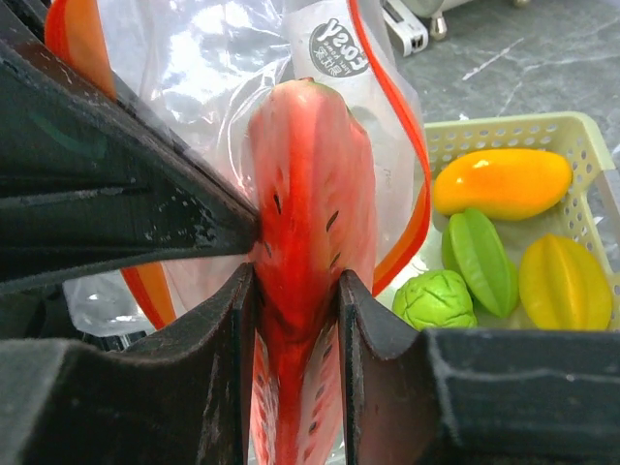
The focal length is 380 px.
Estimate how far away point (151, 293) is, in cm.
14.4
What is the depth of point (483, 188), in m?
0.351
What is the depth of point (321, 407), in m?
0.138
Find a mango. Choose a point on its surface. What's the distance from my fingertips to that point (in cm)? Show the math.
Where the fingertips would meet: pixel (309, 272), depth ≈ 14.9 cm
Mango: pixel (511, 184), depth ≈ 34.5 cm
Forward = object depth - fingertip depth = 34.5 - 14.9 = 19.6 cm
Right of the fingertips ≈ 18.0 cm
Down from the fingertips ≈ -5.8 cm
Total distance = sqrt(forward^2 + right^2 + down^2) = sqrt(19.6^2 + 18.0^2 + (-5.8)^2) = 27.2 cm
